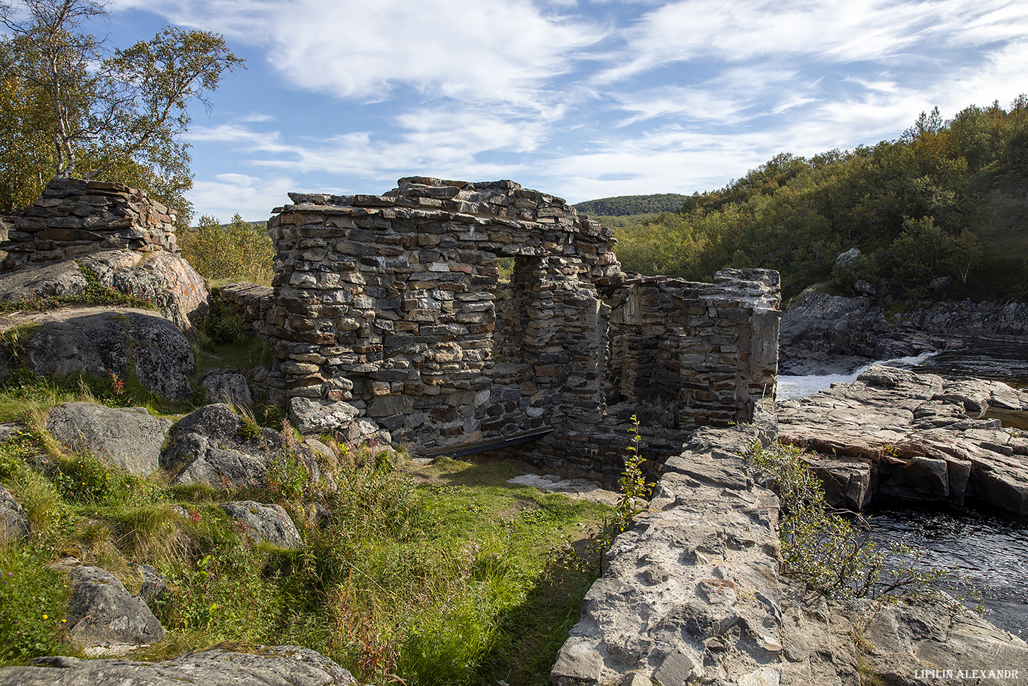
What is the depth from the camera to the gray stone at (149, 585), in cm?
300.8
